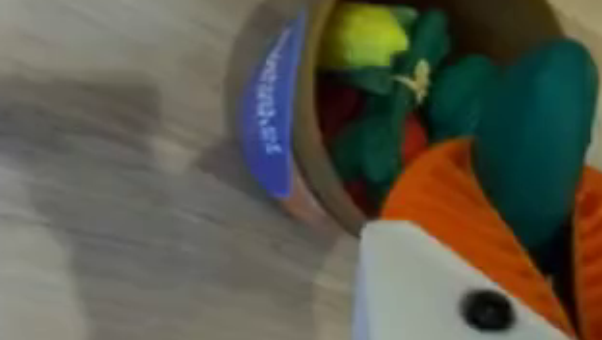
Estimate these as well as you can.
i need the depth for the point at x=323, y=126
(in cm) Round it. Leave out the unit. 31
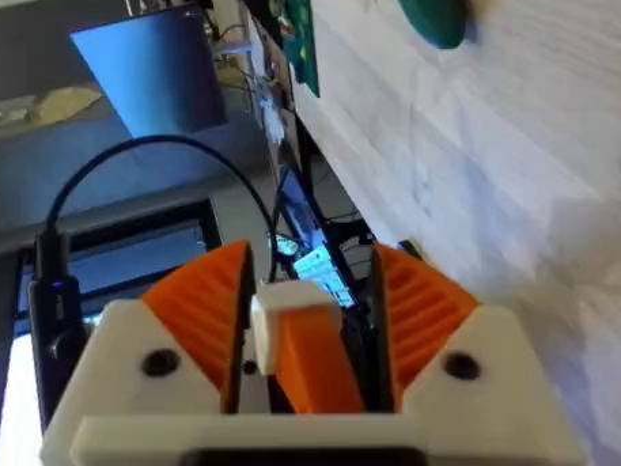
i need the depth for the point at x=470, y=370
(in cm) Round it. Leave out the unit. 12
